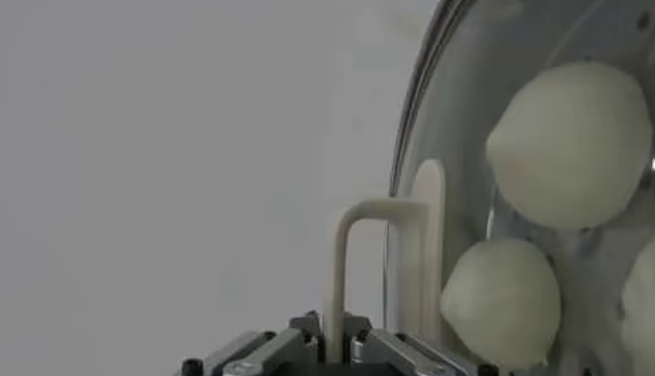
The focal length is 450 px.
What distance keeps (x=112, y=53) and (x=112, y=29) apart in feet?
0.093

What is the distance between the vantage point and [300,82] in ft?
1.668

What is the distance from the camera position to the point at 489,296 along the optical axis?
0.804ft

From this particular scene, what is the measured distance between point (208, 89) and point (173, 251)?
0.602 ft

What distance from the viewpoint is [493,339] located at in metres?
0.242

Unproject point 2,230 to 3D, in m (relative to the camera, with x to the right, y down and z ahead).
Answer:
(-0.357, 0.047, 0.474)

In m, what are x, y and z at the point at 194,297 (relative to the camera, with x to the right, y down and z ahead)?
(-0.142, 0.117, 0.468)

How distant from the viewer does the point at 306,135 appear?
0.505 metres

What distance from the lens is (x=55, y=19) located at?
504 mm

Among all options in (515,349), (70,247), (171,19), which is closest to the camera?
(515,349)

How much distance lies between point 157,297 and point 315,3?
0.375 m

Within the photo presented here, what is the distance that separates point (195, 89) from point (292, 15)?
139mm

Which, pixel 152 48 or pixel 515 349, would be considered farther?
pixel 152 48

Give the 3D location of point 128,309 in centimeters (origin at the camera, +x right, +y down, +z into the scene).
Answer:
(-21.1, 12.9, 46.1)

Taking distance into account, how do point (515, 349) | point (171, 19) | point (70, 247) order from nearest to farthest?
point (515, 349) → point (70, 247) → point (171, 19)

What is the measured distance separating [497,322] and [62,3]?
552mm

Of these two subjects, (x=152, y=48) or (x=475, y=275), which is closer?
(x=475, y=275)

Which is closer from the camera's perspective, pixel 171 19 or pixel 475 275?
pixel 475 275

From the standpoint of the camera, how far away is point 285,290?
476 millimetres

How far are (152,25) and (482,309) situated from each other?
0.460 metres

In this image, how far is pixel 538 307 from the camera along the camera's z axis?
0.774 ft

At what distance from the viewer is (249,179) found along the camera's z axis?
0.499 m

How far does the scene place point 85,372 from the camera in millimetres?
444
